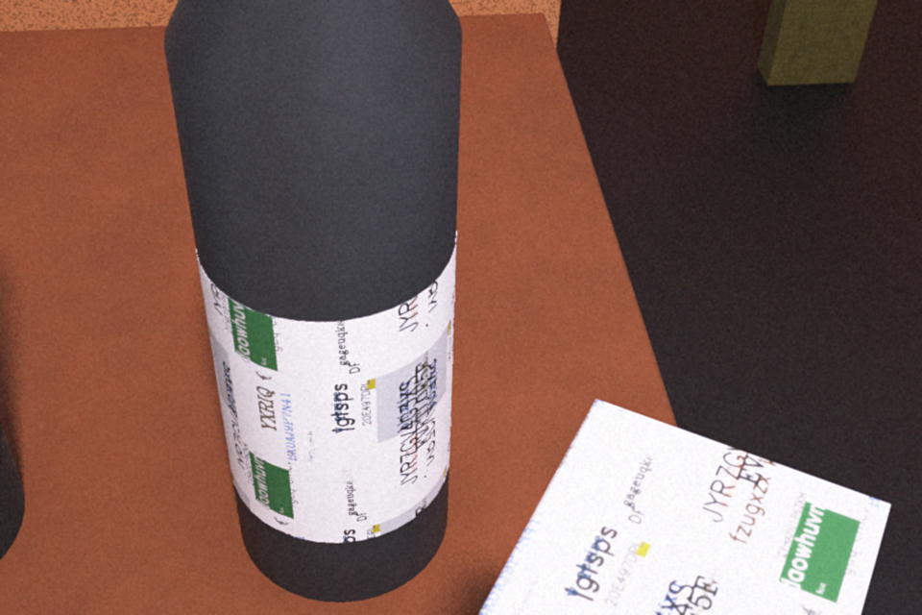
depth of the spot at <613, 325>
611 mm.
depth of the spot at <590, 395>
575 mm.
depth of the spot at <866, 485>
1342 mm.
